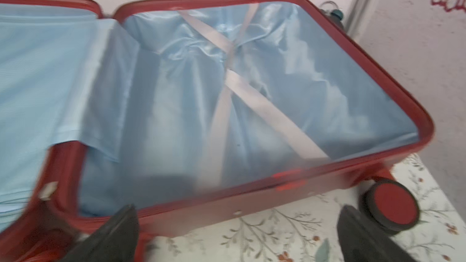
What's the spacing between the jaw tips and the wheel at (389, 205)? 0.271 metres away.
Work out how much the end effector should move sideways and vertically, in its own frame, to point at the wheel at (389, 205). You'd move 0.195 metres to the right and 0.144 metres down.
